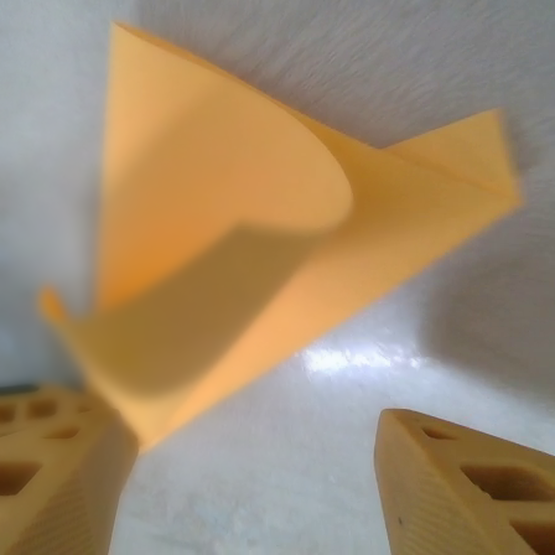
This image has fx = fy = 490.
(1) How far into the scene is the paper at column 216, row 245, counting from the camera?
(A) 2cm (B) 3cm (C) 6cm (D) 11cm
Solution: D
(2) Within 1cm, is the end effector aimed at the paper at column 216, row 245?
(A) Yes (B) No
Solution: B
